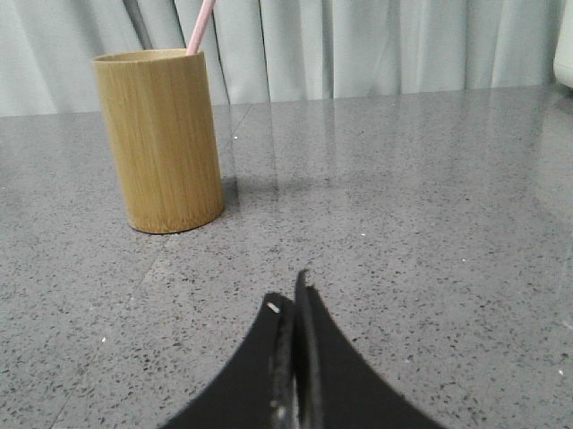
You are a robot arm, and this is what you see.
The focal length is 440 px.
| the bamboo holder at (161, 141) position wrt fingertips (millimeters; count right and down and forward as positive) | (-92, -2, +213) |
| the chopstick at (201, 25) depth estimate (millimeters) | 313 |
| the chopstick at (201, 25) lateral position vs fingertips (millimeters; count right as positive) | -63 |
| the chopstick at (201, 25) vertical alignment error from the tool axis, hand camera (millimeters; count down as positive) | -79 |
